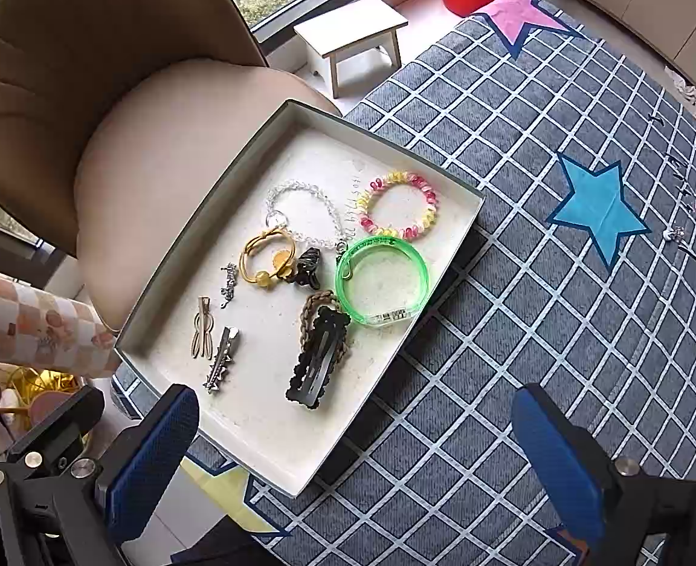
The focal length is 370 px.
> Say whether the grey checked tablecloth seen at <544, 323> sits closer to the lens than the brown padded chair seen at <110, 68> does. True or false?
true
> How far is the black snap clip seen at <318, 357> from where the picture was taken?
29 centimeters
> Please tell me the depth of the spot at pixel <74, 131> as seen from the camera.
53 centimeters
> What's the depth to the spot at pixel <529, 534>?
25 centimeters
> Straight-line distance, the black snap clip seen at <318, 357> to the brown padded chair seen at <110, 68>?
66 centimeters
